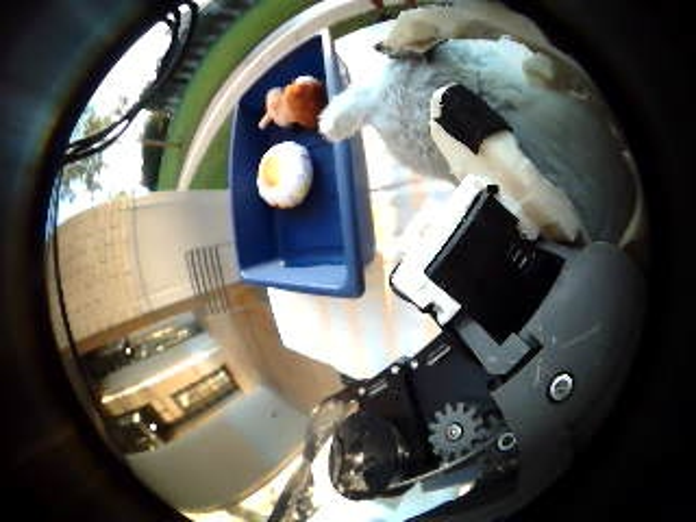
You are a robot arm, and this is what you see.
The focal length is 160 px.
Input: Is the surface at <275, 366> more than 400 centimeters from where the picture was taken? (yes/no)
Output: no
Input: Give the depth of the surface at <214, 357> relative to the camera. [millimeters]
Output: 3735 millimeters
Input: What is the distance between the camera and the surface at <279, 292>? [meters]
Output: 0.367 meters
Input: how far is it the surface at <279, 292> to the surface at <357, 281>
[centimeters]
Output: 28.4 centimeters
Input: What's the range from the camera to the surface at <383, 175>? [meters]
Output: 0.208 meters
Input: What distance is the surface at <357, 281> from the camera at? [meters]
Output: 0.147 meters
